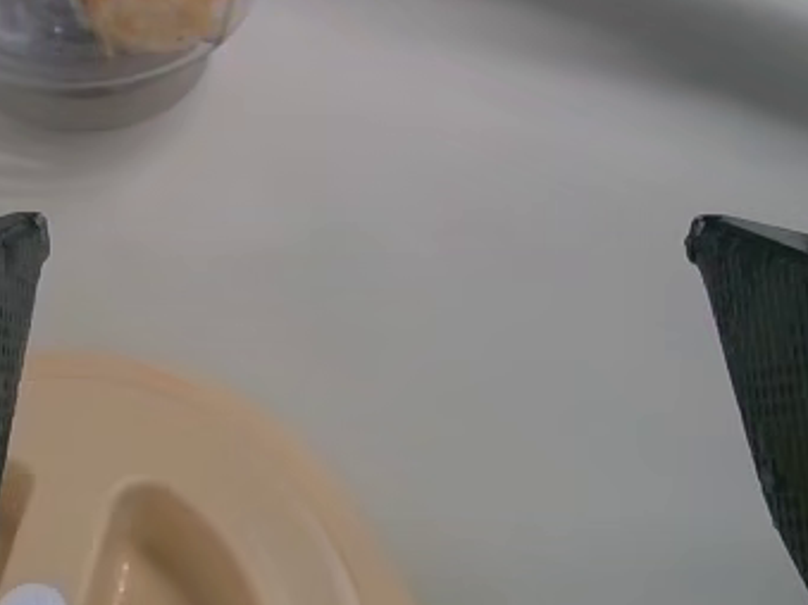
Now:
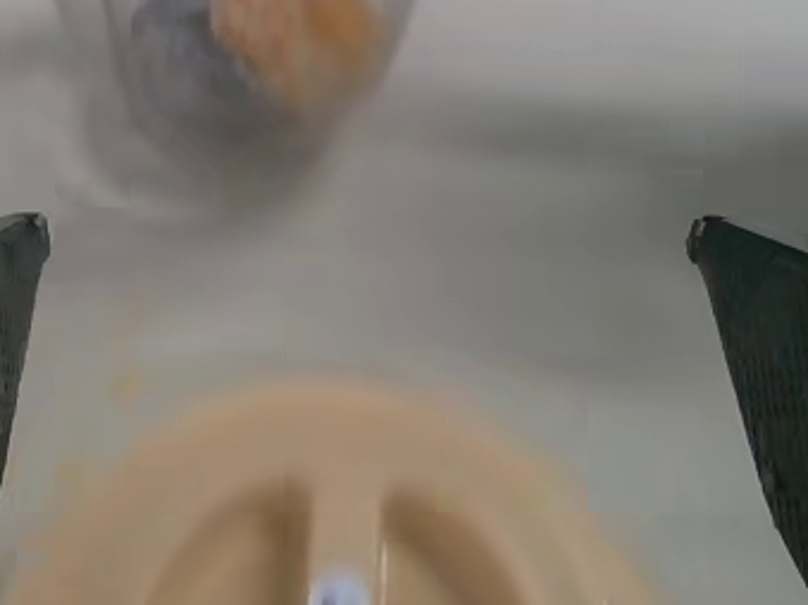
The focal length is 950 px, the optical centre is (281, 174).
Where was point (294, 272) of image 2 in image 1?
[126, 246]
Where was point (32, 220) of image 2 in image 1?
on the gripper
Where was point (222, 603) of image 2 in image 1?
out of view
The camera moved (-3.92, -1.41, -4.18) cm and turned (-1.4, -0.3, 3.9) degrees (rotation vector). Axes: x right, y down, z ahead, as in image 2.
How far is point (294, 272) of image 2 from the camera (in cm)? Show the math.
In image 1: (126, 246)
Lens distortion: small
With the camera's turn undone = (126, 246) rotated by (1.4, 0.3, -3.9) degrees = (136, 233)
Shift in x = 136 - 294 = -158 px
Pixels from centre = 136 - 281 = -145 px
Depth = (focal length * move right - pixels from centre * move ahead) / shift = (950 * (-3.92) - (-145) * (-4.18)) / (-158) = (-3724 - 606.1) / (-158) = -4330.1 / (-158) = 27.4 cm
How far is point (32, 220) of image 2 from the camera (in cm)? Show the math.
In image 1: it moves with the camera, so can't triangulate
Depth ~ 9.6 cm
